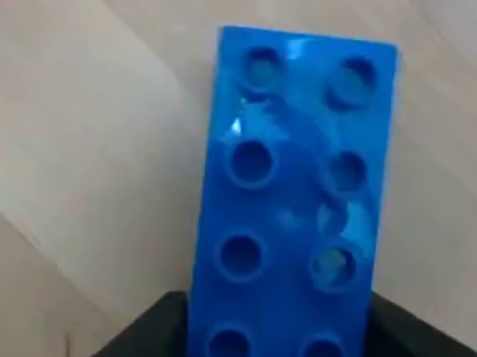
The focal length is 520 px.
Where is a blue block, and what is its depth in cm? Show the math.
Location: (301, 108)
Edges: (202, 202), (379, 222)
Size in the image = sqrt((379 - 202)^2 + (222 - 202)^2) = 178 px
Real size: about 3.0 cm
Distance from the camera = focal length * real size / size in the image = 520 * 3.0 / 178 = 8.8 cm
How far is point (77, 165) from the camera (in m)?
0.107
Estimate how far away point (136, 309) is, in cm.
10.9
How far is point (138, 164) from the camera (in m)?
0.108
